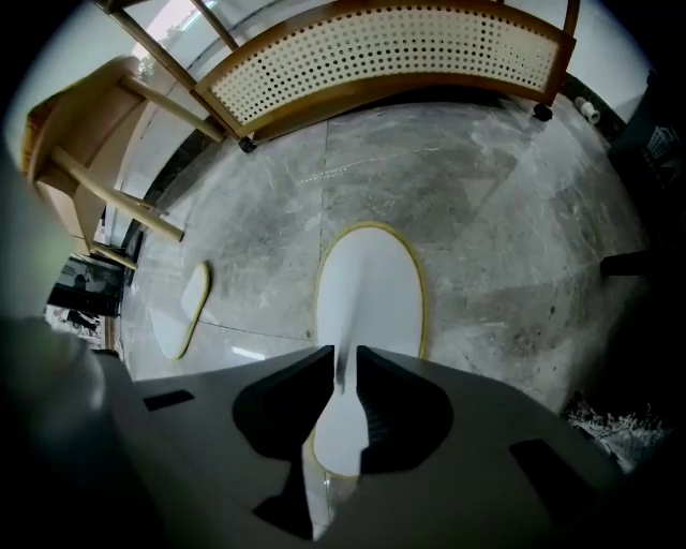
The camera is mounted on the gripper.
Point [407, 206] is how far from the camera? That's 169 millimetres.
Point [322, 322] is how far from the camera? That's 168 millimetres.
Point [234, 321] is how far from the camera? That's 209 millimetres.
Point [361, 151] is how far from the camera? That's 206 millimetres.
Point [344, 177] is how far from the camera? That's 203 millimetres.
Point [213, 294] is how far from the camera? That's 236 millimetres.
